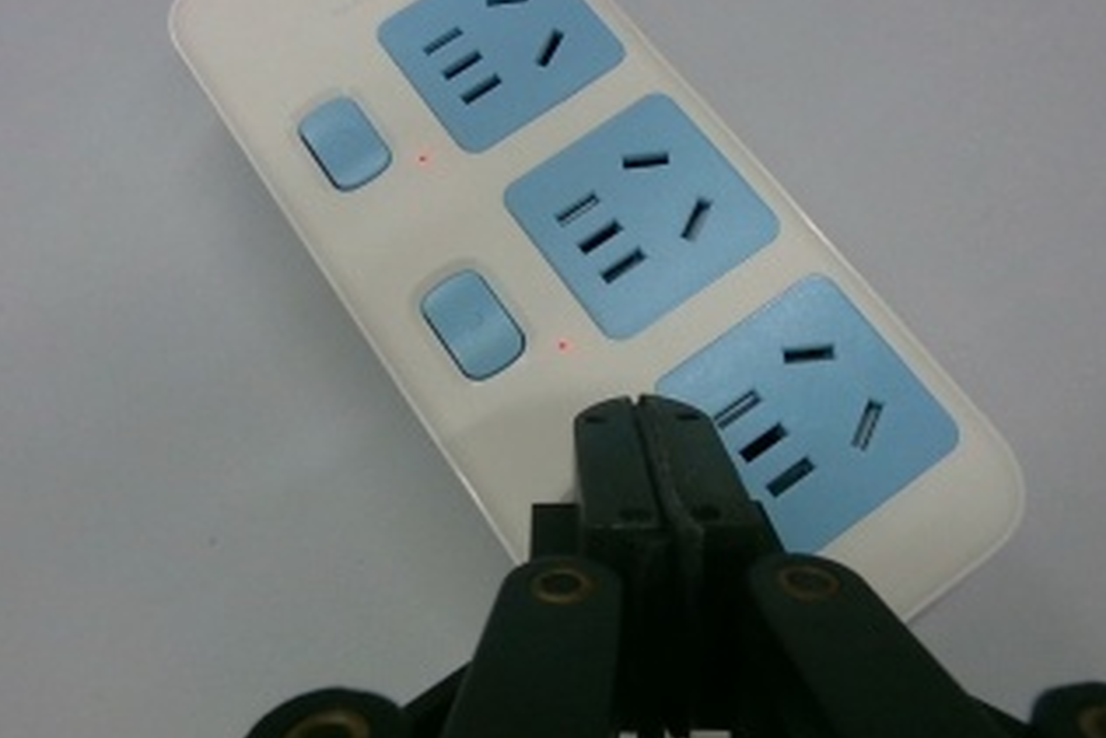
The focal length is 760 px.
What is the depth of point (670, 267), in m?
0.122
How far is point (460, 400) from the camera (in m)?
0.120
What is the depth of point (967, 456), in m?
0.112
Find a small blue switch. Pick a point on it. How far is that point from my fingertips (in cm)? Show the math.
Where the fingertips would meet: pixel (638, 460), depth ≈ 11.4 cm
Small blue switch: pixel (477, 330), depth ≈ 12.2 cm
Ahead = object depth - fingertip depth = 12.2 - 11.4 = 0.8 cm
Right of the fingertips ≈ -2.5 cm
Down from the fingertips ≈ -2.0 cm
Straight-line distance = sqrt(ahead^2 + right^2 + down^2) = sqrt(0.8^2 + (-2.5)^2 + (-2.0)^2) = 3.3 cm
